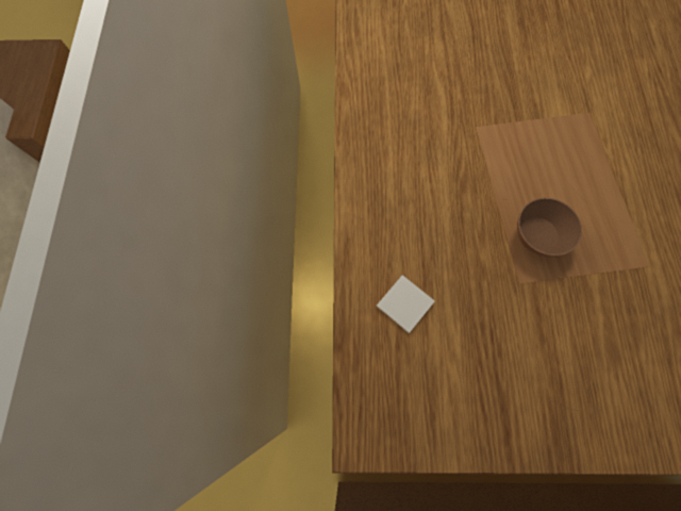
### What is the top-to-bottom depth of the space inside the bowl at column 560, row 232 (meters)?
0.039

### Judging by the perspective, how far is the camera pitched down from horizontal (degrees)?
72

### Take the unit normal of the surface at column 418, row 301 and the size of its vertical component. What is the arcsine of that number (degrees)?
90

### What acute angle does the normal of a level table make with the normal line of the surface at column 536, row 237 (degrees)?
0

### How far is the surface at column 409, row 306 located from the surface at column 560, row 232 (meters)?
0.284

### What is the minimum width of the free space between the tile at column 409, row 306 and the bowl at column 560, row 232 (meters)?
0.168

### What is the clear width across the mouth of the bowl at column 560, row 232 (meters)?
0.094

